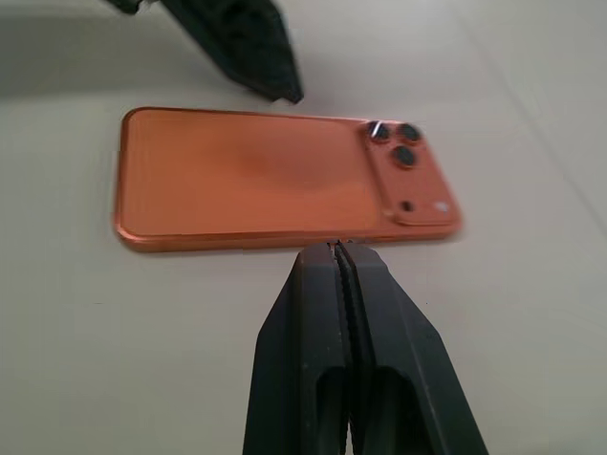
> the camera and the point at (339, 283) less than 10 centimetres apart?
yes
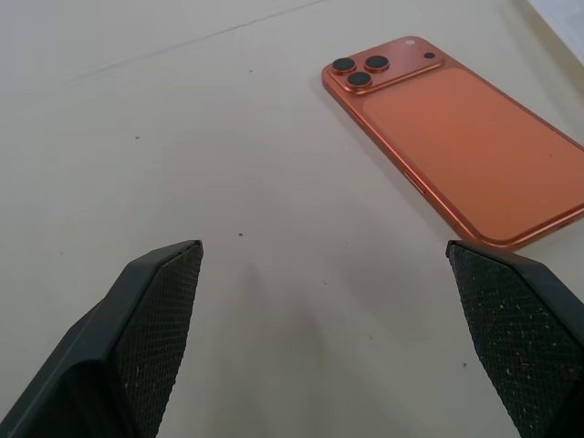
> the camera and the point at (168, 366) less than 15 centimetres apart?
yes
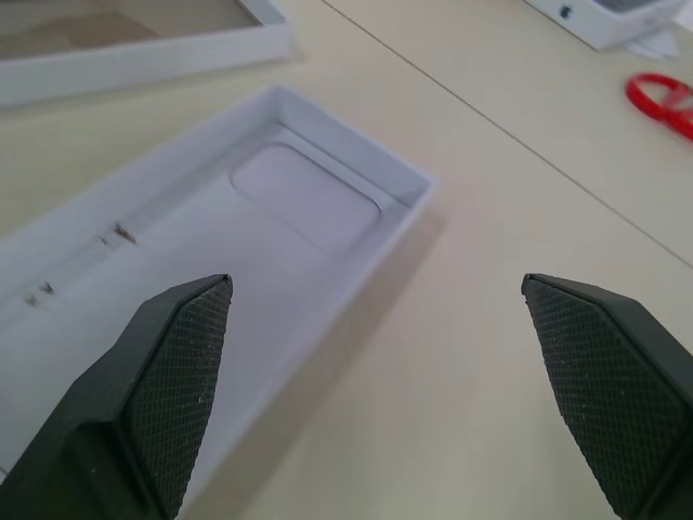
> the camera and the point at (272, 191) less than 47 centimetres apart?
yes
